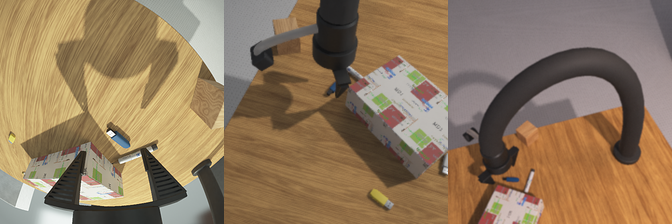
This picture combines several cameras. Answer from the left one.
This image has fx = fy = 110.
Query: Is the USB stick at (11,138) on the left or right of the gripper as seen in the photo?
Result: Left.
Query: Quick one: depth of the USB stick at (11,138)?
Result: 6.7 inches.
